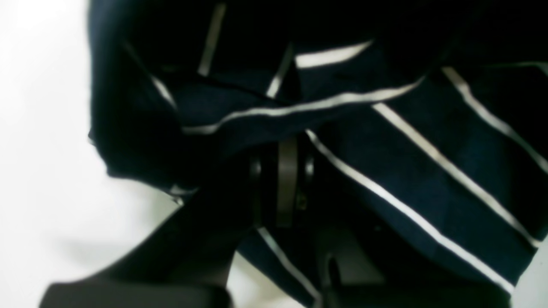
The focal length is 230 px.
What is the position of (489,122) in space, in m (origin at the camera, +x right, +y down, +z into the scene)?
(0.099, -0.016, 0.108)

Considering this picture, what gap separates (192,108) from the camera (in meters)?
0.108

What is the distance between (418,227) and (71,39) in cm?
20.7

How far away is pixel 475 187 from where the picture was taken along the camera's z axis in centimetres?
11.1

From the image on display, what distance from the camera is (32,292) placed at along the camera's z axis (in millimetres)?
145

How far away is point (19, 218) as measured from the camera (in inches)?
5.56

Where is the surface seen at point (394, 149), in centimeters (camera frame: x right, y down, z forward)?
(5.5, -0.3, 11.0)

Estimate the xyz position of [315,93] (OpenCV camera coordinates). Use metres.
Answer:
(0.017, -0.028, 0.106)

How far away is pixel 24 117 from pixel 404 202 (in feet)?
0.710

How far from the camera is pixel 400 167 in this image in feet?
0.360

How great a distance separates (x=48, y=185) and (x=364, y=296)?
181mm

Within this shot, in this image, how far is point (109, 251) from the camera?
0.138m

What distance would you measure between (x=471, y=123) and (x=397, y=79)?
0.042m

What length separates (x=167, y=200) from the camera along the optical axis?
0.417ft

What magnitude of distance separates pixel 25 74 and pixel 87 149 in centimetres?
5.8

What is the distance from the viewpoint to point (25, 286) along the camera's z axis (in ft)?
0.475

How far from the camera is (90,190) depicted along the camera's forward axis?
0.441 ft

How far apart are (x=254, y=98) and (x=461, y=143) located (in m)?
0.101
